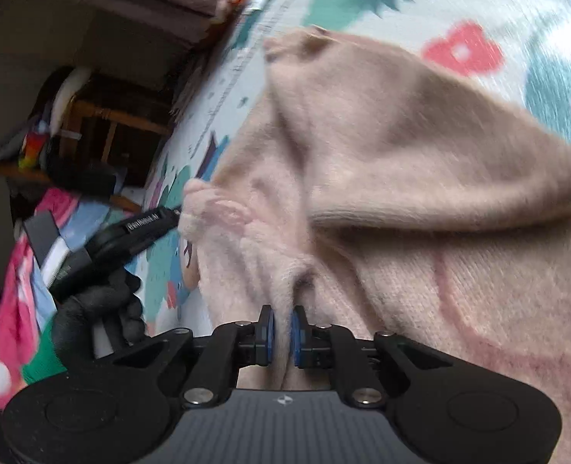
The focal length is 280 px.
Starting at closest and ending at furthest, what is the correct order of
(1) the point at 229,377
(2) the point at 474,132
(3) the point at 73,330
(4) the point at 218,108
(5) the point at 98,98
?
(1) the point at 229,377, (2) the point at 474,132, (3) the point at 73,330, (4) the point at 218,108, (5) the point at 98,98

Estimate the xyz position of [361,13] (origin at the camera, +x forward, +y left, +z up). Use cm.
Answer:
(21.2, -7.4, 21.4)

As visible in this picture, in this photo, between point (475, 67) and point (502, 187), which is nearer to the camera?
point (502, 187)

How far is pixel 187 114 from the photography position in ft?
2.520

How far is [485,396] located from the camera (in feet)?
0.152

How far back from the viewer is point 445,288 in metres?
0.099

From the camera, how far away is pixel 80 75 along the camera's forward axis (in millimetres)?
769

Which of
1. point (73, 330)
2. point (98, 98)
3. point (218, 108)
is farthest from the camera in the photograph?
point (98, 98)

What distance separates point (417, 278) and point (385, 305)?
0.018 m

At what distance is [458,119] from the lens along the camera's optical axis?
0.099m

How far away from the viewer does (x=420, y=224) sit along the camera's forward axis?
10.5 centimetres

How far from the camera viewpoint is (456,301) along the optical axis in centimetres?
9.8

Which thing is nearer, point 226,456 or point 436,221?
point 226,456

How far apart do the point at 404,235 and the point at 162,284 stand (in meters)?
0.495

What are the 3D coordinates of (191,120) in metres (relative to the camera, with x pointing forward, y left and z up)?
(0.679, 0.243, 0.294)

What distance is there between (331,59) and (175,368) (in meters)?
0.184

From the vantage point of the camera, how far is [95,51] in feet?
2.998

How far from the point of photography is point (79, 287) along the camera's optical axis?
0.210m

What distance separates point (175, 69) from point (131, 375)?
1.340 m

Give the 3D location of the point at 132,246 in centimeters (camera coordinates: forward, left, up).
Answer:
(24.3, 14.4, -1.3)

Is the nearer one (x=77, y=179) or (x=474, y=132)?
(x=474, y=132)

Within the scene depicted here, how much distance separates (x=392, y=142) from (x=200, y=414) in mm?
128

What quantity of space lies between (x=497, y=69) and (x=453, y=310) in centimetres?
12.9
